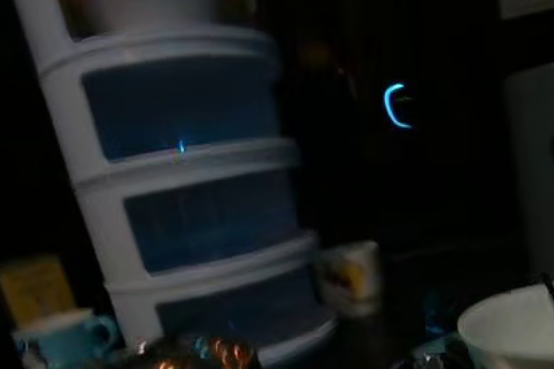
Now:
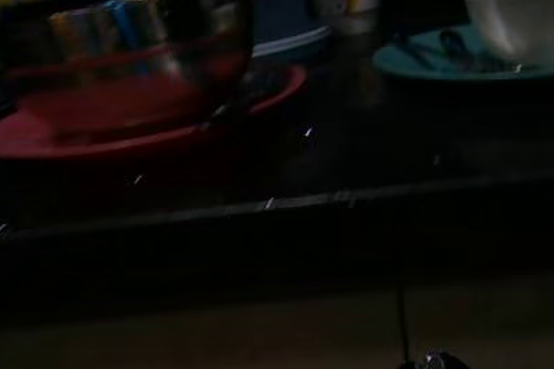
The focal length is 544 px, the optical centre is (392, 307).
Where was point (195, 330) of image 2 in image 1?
out of view
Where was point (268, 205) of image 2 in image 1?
out of view
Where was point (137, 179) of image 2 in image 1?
out of view
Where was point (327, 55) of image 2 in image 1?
[335, 353]
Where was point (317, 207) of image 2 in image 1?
out of view
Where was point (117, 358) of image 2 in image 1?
out of view
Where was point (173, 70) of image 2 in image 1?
out of view
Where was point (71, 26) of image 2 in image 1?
out of view
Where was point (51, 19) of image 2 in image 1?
out of view
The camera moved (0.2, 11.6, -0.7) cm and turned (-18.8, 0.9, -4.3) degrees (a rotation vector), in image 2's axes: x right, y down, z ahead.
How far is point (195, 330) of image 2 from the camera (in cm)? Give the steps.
Same point in image 1: out of view, so can't triangulate
Depth by eye ~ 31.2 cm
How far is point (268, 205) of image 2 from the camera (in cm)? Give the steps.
Same point in image 1: out of view, so can't triangulate
Depth by eye ~ 24.8 cm
